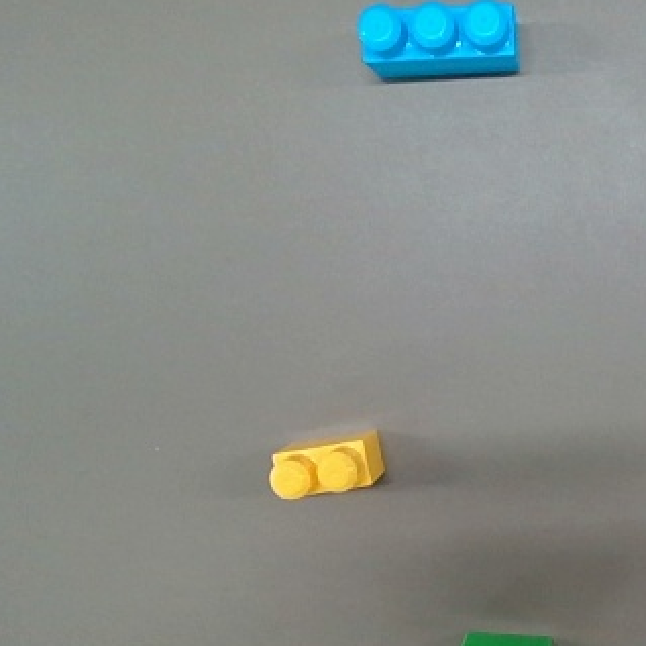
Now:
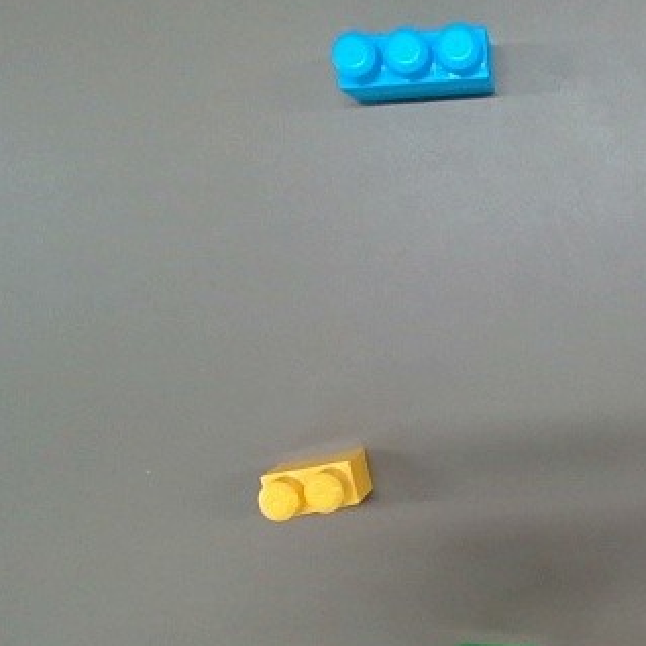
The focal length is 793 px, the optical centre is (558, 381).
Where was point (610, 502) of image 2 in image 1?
[625, 489]
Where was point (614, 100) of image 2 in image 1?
[639, 83]
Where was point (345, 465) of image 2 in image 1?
[358, 445]
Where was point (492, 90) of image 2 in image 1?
[516, 69]
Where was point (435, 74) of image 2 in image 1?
[460, 50]
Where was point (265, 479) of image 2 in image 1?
[277, 458]
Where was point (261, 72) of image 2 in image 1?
[284, 46]
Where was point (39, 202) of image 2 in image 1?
[55, 173]
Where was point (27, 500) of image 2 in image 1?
[33, 476]
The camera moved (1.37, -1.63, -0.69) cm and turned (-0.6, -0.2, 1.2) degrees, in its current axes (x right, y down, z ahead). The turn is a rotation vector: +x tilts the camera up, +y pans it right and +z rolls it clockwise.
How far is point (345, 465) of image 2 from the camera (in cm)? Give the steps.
Same point in image 1: (358, 445)
Lens distortion: small
Without the rotation = (358, 445) rotated by (0.6, 0.2, -1.2) degrees = (362, 441)
Shift in y = 441 - 465 = -24 px
Pixels from centre = 441 - 381 = 60 px
Depth = (focal length * move down - pixels from centre * move ahead) / shift = (793 * (-1.63) - 60 * (-0.69)) / (-24) = (-1292.59 - (-41.4)) / (-24) = -1251.19 / (-24) = 52.1 cm
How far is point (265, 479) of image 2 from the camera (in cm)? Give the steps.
Same point in image 1: (277, 458)
Lens distortion: small
Without the rotation = (277, 458) rotated by (0.6, 0.2, -1.2) degrees = (282, 455)
Shift in y = 455 - 479 = -24 px
Pixels from centre = 455 - 381 = 74 px
Depth = (focal length * move down - pixels from centre * move ahead) / shift = (793 * (-1.63) - 74 * (-0.69)) / (-24) = (-1292.59 - (-51.06)) / (-24) = -1241.53 / (-24) = 51.7 cm
